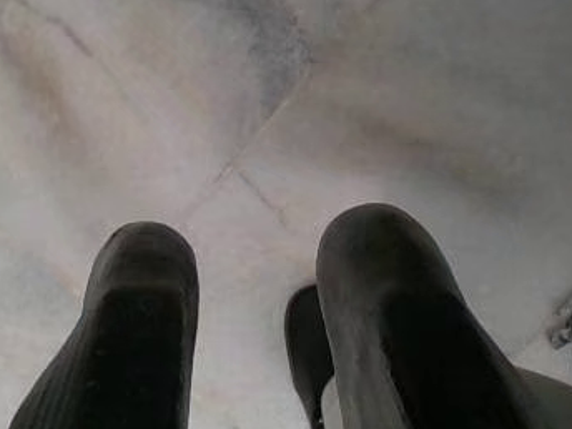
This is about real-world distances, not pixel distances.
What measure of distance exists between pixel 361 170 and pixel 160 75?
20.9 centimetres

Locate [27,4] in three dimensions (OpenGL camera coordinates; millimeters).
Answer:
(-249, 203, -627)

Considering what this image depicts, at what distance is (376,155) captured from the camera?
2.095 feet

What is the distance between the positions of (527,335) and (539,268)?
0.06 m

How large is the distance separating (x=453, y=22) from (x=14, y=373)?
0.53 metres

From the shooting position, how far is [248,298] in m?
0.64

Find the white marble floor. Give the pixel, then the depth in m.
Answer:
(92, 75), 0.629 m

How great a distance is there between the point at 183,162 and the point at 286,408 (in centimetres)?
25.2

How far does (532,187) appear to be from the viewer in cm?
64.4

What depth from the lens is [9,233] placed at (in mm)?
627

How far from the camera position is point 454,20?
0.64 m

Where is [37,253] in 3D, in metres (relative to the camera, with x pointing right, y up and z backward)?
(-0.239, -0.038, -0.627)

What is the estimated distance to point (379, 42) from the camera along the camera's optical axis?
2.095 feet

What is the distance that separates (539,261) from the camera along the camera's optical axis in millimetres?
645

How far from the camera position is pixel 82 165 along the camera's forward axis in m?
0.63
